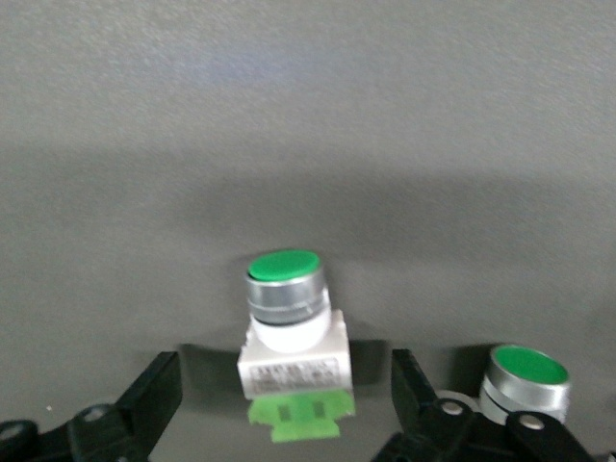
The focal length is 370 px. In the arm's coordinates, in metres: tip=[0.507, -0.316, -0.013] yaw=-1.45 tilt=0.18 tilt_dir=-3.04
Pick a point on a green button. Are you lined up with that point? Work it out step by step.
Green button: at (283, 265)
Where the gripper would land: (287, 376)
Gap right in the image ≈ 0.002 m
Gap up in the image ≈ 0.059 m
Image right, in the arm's axes = (cos(yaw), sin(yaw)) = (cos(-1.45), sin(-1.45)) = (0.121, -0.993)
Image up, in the arm's axes = (-sin(yaw), cos(yaw)) = (0.993, 0.121)
Move = gap right · image right + gap up · image up = 0.002 · (0.121, -0.993) + 0.059 · (0.993, 0.121) = (0.059, 0.005) m
New position = tip + move = (0.507, -0.316) + (0.059, 0.005) = (0.566, -0.311) m
Length of the move = √(0.059² + 0.005²) = 0.059 m
Lined up (within 0.02 m)? 0.059 ≥ 0.02, so no
